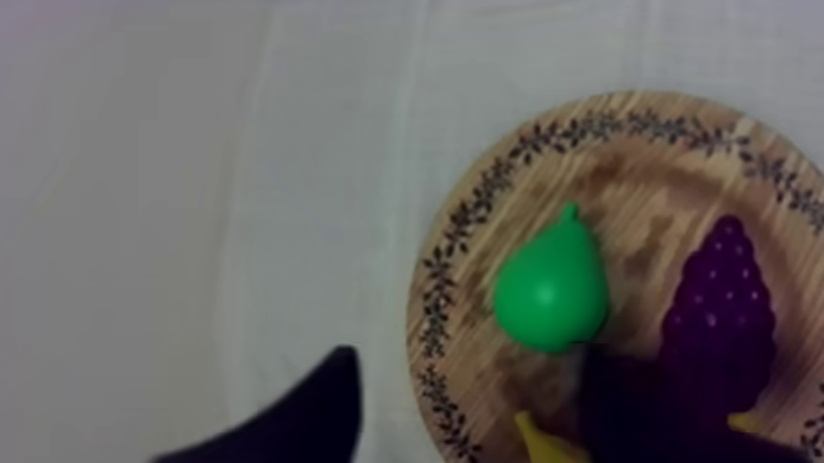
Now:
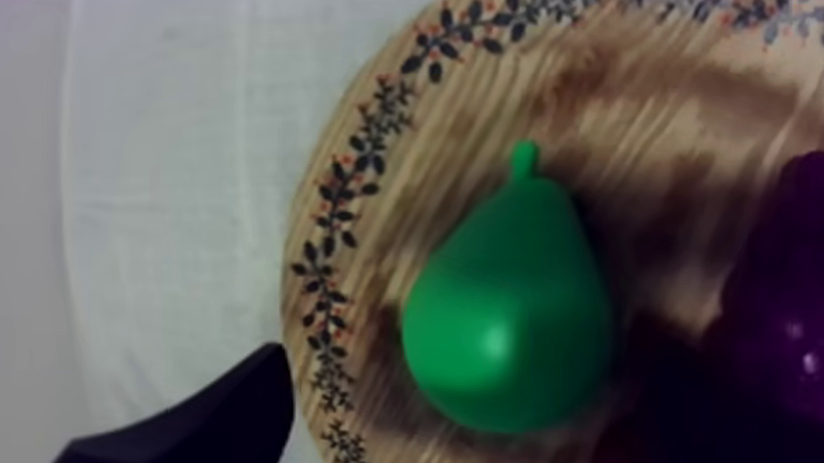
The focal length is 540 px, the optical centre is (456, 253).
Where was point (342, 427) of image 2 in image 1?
[434, 369]
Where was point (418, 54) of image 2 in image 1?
[519, 148]
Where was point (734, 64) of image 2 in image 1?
[688, 167]
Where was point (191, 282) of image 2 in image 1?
[339, 270]
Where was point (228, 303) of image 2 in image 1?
[366, 286]
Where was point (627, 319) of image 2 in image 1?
[618, 307]
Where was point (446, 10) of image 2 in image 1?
[537, 125]
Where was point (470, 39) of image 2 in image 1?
[548, 143]
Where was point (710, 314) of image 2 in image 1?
[667, 308]
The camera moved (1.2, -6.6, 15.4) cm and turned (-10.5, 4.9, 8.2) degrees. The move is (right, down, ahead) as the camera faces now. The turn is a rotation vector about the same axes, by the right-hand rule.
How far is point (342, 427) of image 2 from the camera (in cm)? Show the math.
Same point in image 1: (434, 369)
Lens distortion: too large to triangulate
Depth ≈ 24.5 cm
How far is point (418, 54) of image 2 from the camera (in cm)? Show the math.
Same point in image 1: (519, 148)
Lens distortion: too large to triangulate
Depth ≈ 19.8 cm
